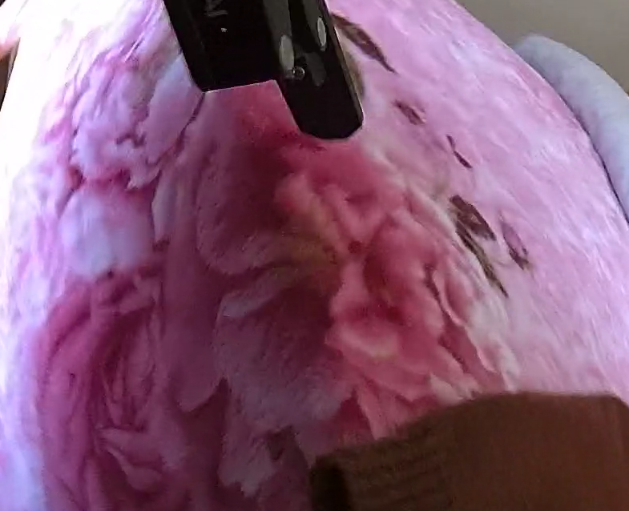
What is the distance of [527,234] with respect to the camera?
378 mm

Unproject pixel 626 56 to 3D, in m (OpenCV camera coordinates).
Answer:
(1.173, -0.836, 2.013)

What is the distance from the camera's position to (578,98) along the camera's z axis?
971 millimetres

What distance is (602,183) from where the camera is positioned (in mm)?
839

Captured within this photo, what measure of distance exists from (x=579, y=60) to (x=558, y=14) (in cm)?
105.3

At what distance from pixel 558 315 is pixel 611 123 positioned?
75.0cm

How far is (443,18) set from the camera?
0.600 m

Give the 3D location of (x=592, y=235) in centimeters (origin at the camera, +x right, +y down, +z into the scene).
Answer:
(28.5, -3.0, 57.2)

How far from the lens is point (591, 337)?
36.7 centimetres

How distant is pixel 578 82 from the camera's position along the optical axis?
979 millimetres

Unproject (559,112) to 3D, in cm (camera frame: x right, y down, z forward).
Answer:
(37.5, -23.9, 86.6)

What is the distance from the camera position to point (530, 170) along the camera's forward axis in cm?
50.1

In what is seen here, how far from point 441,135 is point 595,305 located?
7.45 inches

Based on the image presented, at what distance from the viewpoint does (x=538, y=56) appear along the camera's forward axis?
1.033m

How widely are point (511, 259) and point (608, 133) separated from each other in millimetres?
756

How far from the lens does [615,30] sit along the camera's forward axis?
6.285 ft
